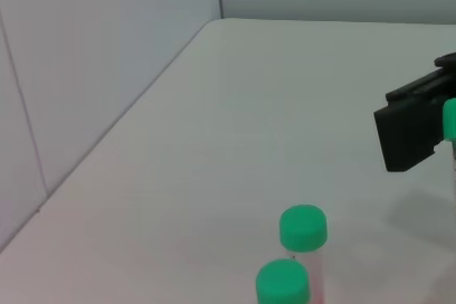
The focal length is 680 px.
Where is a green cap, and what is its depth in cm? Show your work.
Pixel: (303, 222)
Endpoints: (279, 228), (326, 228)
Apparent size = 326 - 279 = 47 px
Physical size ≈ 2.0 cm
Depth = focal length × physical size / apparent size = 680 × 2.0 / 47 = 28.9 cm
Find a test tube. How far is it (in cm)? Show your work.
Pixel: (283, 282)
Endpoints: (258, 301), (309, 301)
Apparent size = 309 - 258 = 51 px
Physical size ≈ 1.9 cm
Depth = focal length × physical size / apparent size = 680 × 1.9 / 51 = 25.3 cm
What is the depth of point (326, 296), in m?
0.410
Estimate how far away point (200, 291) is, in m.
0.417
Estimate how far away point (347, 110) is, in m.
0.605
